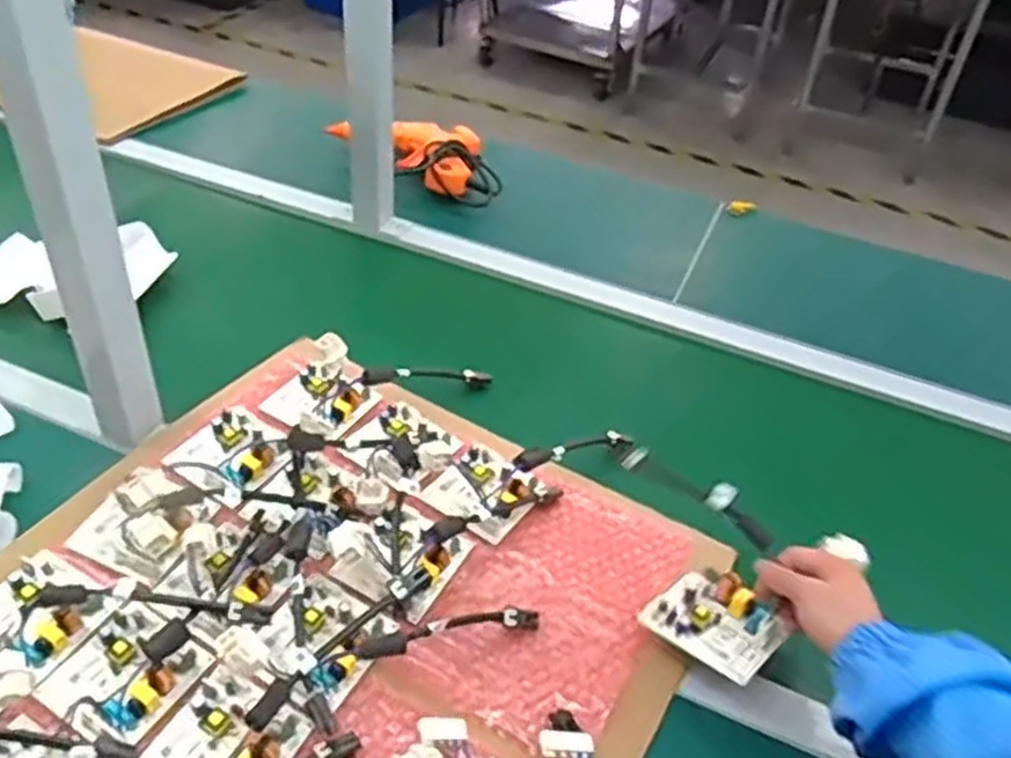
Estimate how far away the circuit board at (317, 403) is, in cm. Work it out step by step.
Endpoints: (258, 407), (375, 396)
Actual size ≈ 11.4 cm
Size in the image = √((375 - 258)² + (407 - 396)²) = 118 px
Focal length ≈ 860 px
Depth = focal length × actual size / size in the image = 860 × 11.4 / 118 = 83.1 cm
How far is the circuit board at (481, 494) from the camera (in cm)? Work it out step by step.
Endpoints: (418, 496), (561, 492)
Actual size ≈ 12.7 cm
Size in the image = √((561 - 418)² + (496 - 492)²) = 143 px
Depth = focal length × actual size / size in the image = 860 × 12.7 / 143 = 76.4 cm
